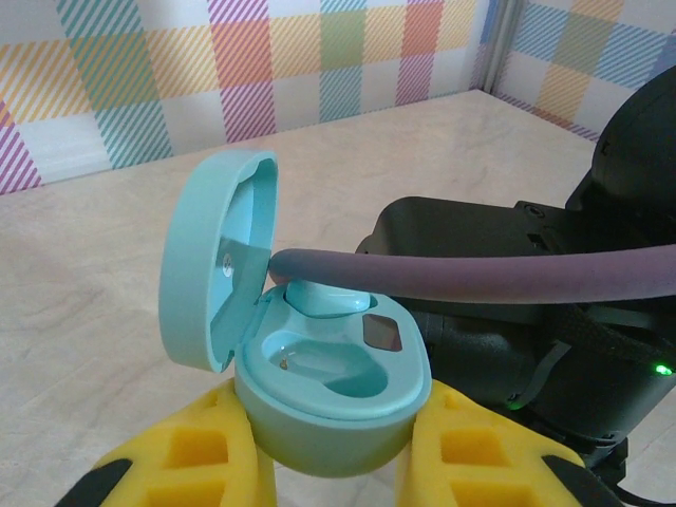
From the camera, how far is the lid at (207, 275), in millimeters? Roughly is fine.
Answer:
62 mm
please estimate depth for the point at (574, 35)
(Unit: millimeters) Roughly is fine.
Answer:
755 mm
Distance from the lid at (207, 275) to the point at (37, 404), in millimeters? Roughly is fine.
Answer:
353 mm
